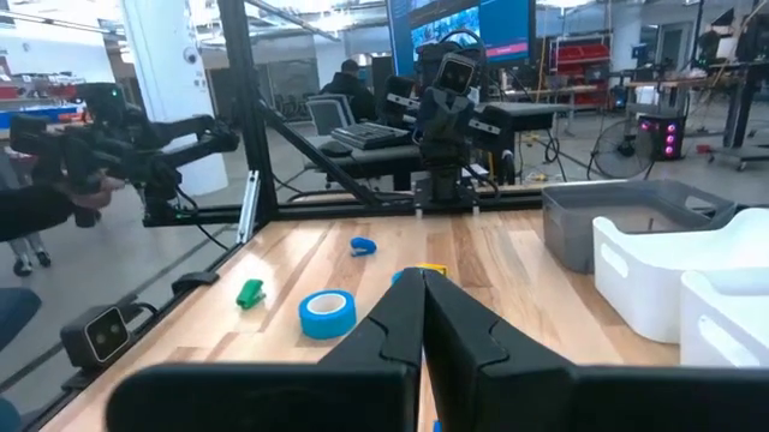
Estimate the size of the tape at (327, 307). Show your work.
True span ≈ 5.9 cm
Edge pixels: (299, 318), (355, 310)
Span in the image = √((355 − 299)² + (318 − 310)²) = 57 px
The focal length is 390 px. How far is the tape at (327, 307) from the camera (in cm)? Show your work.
Distance = focal length × true span ÷ span in the image = 390 × 5.9 ÷ 57 = 40.4 cm
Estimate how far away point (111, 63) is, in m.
3.813
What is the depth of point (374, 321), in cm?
7.3
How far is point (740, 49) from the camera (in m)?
3.469
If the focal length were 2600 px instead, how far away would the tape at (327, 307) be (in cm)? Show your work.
Distance = focal length × true span ÷ span in the image = 2600 × 5.9 ÷ 57 = 269.1 cm
